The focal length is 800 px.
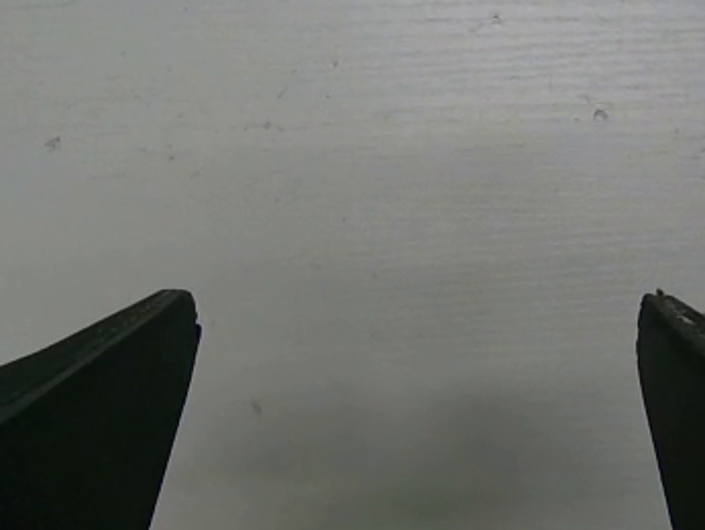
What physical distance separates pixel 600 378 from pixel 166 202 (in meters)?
0.144

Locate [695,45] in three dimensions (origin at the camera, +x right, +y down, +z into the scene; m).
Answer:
(0.099, -0.063, 0.219)

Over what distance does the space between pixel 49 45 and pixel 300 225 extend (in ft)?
0.309

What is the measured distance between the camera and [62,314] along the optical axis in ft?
0.867

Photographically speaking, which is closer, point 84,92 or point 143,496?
point 143,496

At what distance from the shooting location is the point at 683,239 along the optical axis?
22.9 centimetres

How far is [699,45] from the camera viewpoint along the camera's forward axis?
21.9 centimetres

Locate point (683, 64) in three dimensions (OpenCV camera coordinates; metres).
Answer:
(0.096, -0.058, 0.221)

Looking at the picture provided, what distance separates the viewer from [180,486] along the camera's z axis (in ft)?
0.877

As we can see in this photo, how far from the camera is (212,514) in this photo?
267 millimetres

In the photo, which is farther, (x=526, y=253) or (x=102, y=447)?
(x=526, y=253)

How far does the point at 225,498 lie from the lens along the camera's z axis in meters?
0.265

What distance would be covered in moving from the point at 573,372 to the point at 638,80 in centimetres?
9.0

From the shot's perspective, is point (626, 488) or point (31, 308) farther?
point (31, 308)

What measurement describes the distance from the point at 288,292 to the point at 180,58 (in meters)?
0.078

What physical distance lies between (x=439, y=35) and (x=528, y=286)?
0.260 ft

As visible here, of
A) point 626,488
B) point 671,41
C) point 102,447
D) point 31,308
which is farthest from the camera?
point 31,308

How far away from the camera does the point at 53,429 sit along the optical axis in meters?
0.097

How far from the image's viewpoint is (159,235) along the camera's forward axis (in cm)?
25.5

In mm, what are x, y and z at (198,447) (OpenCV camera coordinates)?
(-48, 58, 264)

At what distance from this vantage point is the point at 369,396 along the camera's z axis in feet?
0.828

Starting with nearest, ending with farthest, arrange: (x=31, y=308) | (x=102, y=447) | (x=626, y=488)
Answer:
1. (x=102, y=447)
2. (x=626, y=488)
3. (x=31, y=308)

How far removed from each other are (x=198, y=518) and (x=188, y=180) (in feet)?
0.357
